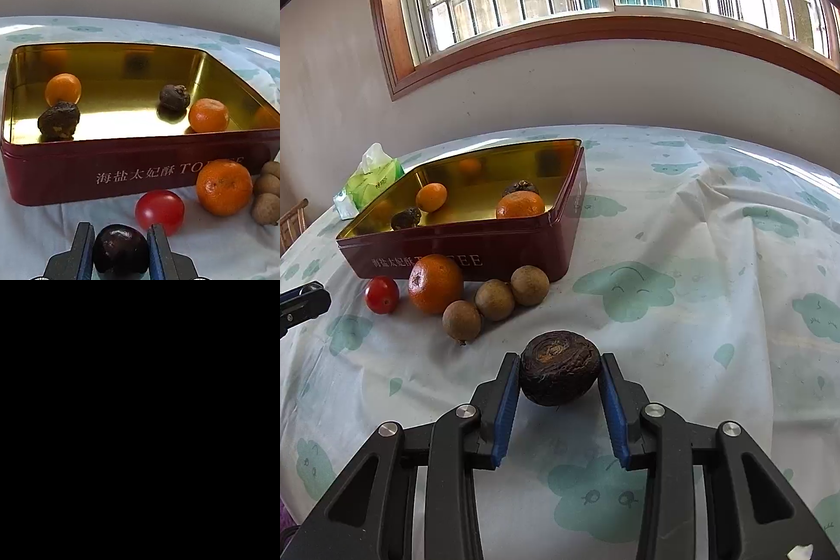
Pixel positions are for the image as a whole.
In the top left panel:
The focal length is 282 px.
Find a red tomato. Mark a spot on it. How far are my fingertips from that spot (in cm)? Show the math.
Where the fingertips would meet: pixel (119, 231), depth ~ 13.1 cm
Red tomato: pixel (159, 211), depth ~ 16.4 cm
Ahead = object depth - fingertip depth = 16.4 - 13.1 = 3.3 cm
Right of the fingertips ~ 2.4 cm
Down from the fingertips ~ -0.3 cm
Distance = sqrt(ahead**2 + right**2 + down**2) = sqrt(3.3**2 + 2.4**2 + (-0.3)**2) = 4.1 cm
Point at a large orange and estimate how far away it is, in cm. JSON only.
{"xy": [224, 187], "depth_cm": 18.0}
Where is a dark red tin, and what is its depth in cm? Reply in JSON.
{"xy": [72, 169], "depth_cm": 17.1}
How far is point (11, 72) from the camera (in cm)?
24.2
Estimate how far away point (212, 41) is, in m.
0.544
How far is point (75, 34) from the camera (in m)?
0.462
